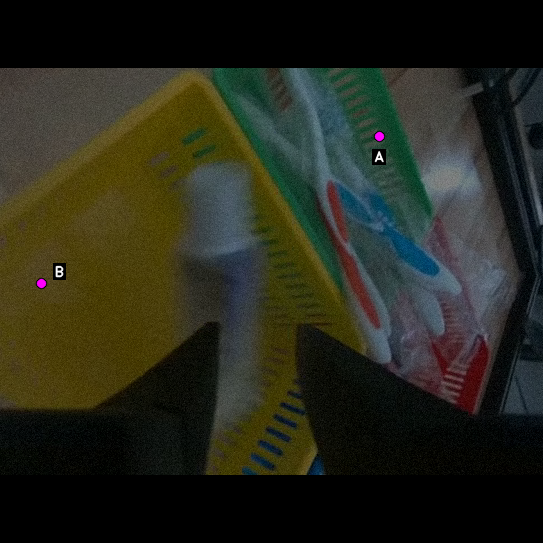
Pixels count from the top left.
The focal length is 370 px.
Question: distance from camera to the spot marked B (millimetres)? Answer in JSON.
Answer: {"value_mm": 145}

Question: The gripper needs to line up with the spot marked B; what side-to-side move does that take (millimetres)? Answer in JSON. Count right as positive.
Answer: {"right_mm": -85}

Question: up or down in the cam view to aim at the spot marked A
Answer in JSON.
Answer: {"value": "up"}

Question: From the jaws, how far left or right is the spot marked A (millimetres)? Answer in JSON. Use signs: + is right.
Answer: {"right_mm": 81}

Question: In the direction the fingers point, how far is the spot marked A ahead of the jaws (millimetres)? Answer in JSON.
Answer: {"value_mm": 142}

